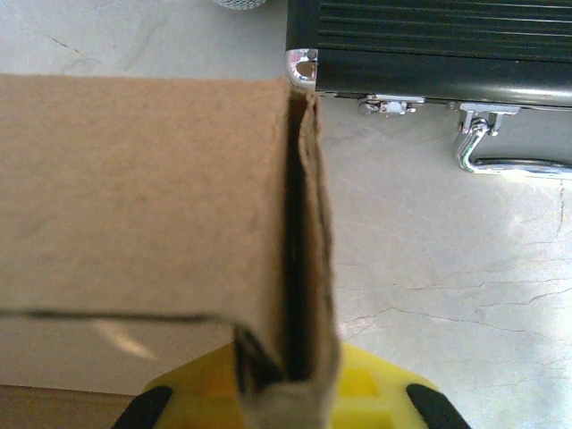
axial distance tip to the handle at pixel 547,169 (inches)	5
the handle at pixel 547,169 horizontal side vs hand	right
